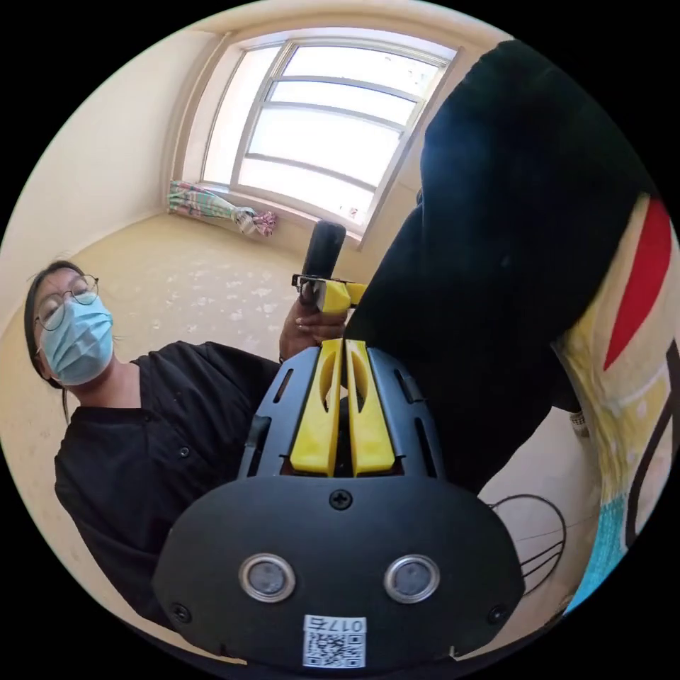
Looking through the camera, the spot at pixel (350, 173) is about 1213 millimeters away.
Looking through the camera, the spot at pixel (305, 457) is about 61 millimeters away.
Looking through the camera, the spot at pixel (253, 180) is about 1401 millimeters away.
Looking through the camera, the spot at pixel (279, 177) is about 1347 millimeters away.
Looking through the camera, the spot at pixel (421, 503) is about 42 millimeters away.
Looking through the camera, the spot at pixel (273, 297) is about 1171 millimeters away.
